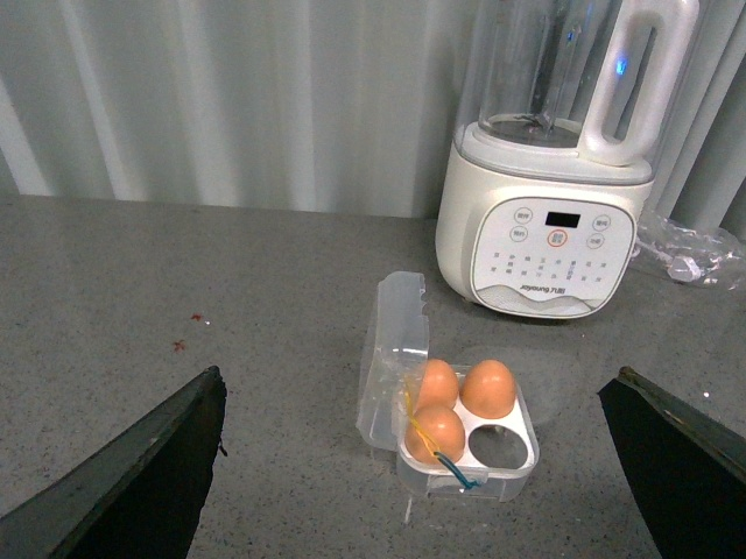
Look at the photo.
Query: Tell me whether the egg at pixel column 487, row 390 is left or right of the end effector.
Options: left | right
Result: right
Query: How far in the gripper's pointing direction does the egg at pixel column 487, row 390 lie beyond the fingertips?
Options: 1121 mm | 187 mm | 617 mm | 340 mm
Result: 187 mm
